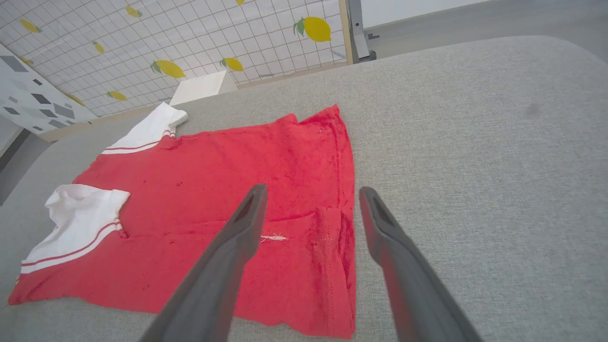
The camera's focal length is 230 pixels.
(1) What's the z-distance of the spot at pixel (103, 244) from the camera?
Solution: 11 in
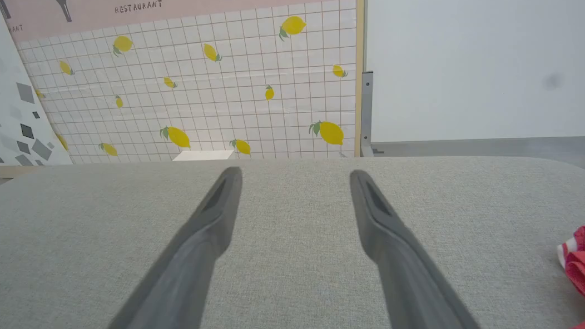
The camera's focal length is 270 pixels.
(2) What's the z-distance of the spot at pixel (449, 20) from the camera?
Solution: 35 in
